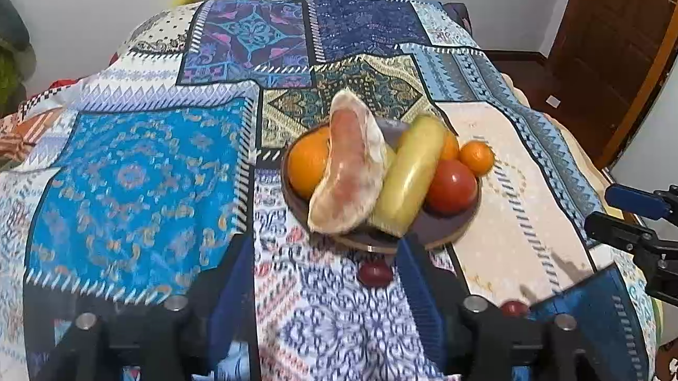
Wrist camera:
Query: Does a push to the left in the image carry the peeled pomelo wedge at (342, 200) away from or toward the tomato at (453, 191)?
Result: away from
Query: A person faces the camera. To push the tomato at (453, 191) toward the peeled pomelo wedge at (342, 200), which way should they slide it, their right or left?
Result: right
